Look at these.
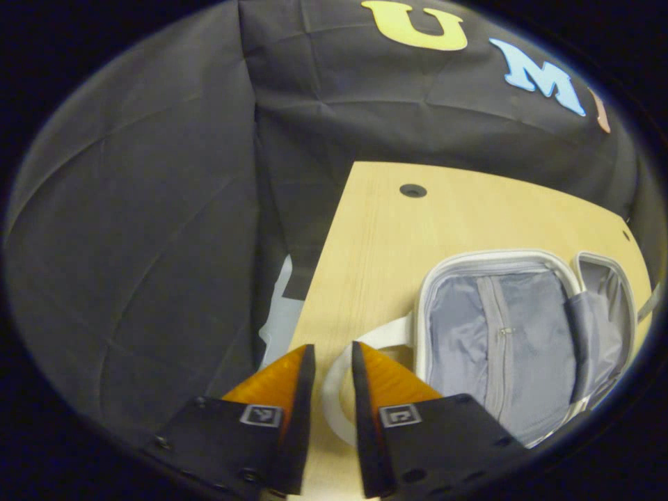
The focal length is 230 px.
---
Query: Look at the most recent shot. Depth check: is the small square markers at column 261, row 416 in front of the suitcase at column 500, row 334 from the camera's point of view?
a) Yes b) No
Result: a) Yes
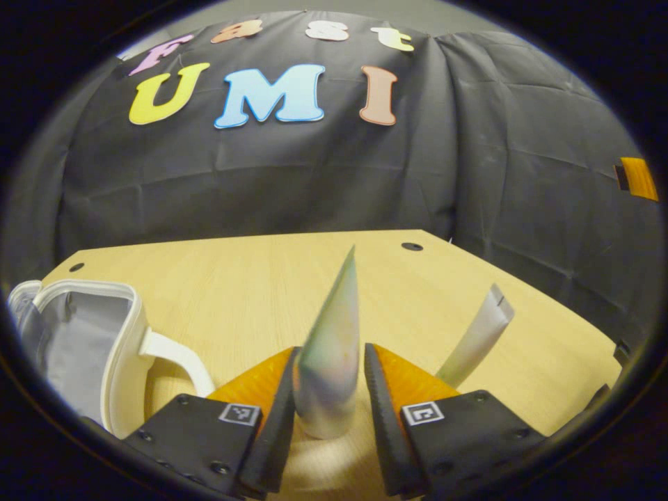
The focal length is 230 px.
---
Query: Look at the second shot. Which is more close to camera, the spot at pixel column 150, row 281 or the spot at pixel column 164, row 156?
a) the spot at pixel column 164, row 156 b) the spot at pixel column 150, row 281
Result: b) the spot at pixel column 150, row 281
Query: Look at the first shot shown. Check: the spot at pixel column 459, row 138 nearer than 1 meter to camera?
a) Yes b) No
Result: a) Yes
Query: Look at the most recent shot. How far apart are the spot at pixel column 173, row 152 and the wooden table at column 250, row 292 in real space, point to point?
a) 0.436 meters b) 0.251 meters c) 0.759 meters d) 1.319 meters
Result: c) 0.759 meters
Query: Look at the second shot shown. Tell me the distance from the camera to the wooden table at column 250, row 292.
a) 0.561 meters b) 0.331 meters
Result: b) 0.331 meters
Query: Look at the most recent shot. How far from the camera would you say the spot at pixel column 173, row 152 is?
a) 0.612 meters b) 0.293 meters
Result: a) 0.612 meters
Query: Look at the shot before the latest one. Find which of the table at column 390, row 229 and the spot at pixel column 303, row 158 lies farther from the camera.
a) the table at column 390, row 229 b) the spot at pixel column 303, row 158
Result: b) the spot at pixel column 303, row 158
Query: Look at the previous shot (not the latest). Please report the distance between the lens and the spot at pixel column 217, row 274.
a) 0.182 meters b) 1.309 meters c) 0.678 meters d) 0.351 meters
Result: c) 0.678 meters
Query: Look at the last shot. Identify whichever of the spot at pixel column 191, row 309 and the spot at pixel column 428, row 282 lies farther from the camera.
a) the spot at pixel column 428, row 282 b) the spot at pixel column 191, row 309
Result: a) the spot at pixel column 428, row 282
